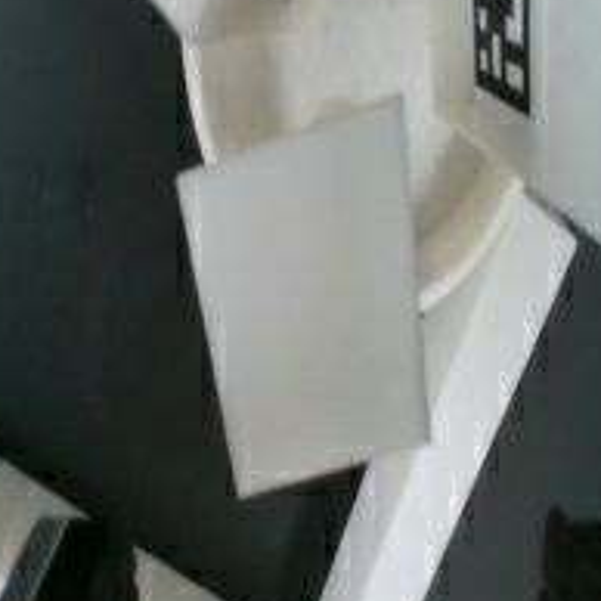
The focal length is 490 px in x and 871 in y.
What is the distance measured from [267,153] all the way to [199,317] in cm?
11.8

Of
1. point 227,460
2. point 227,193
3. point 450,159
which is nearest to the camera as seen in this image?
point 227,193

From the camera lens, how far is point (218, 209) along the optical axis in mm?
77

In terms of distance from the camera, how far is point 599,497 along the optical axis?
0.204 m

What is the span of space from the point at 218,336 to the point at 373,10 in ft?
0.301

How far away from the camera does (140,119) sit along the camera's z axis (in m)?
0.168

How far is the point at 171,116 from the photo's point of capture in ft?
0.550

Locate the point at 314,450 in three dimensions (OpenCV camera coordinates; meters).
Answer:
(0.002, 0.015, 0.087)

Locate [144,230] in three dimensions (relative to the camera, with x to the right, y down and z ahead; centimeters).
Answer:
(-5.7, -1.4, 17.9)

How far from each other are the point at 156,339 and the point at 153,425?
23 mm

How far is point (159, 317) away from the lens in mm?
188

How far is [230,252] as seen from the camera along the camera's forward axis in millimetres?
79

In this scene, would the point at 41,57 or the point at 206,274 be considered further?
the point at 41,57

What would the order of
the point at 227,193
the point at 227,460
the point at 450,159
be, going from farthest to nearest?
the point at 227,460 > the point at 450,159 > the point at 227,193

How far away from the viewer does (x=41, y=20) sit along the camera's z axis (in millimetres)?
161

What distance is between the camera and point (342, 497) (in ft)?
0.682

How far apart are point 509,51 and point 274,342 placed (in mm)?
57

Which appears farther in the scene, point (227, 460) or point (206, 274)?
point (227, 460)

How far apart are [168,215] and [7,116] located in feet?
0.186

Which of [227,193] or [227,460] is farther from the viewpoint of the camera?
[227,460]

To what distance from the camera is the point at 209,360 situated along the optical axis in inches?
7.57

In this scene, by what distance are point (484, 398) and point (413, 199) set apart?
0.140ft

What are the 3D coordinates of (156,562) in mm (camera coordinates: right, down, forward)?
(-63, 65, 217)
